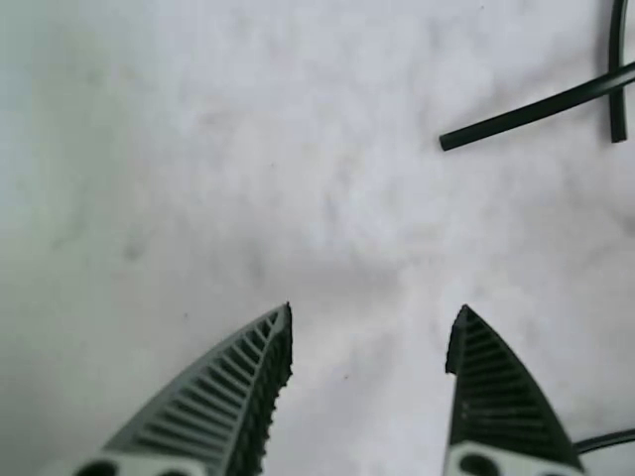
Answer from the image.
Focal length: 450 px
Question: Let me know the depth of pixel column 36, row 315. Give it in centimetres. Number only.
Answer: 14.0

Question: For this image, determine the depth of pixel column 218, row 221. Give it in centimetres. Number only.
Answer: 13.3

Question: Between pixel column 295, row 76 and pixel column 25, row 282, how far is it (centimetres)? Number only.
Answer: 10.2

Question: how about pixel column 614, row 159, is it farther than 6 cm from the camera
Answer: Yes

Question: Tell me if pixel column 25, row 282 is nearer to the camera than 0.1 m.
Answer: No

